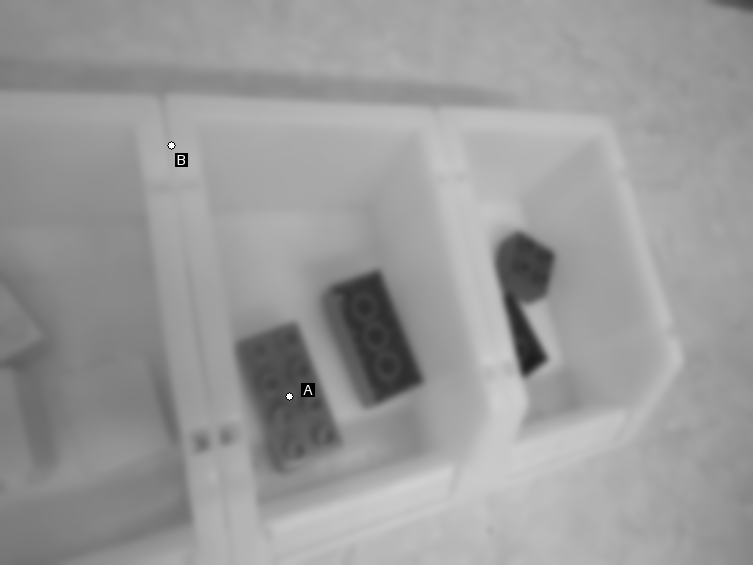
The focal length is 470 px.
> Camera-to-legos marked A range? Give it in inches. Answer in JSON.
{"value_in": 8.9}
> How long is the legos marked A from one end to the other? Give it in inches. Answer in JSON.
{"value_in": 2.5}
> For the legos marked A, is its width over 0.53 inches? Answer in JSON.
{"value": true}
